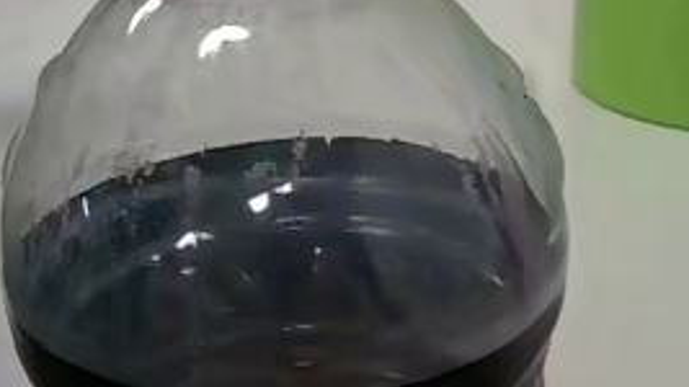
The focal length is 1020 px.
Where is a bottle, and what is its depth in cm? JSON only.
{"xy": [285, 290], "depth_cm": 9.8}
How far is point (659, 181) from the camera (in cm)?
41.7
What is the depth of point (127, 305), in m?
0.100
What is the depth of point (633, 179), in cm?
42.1
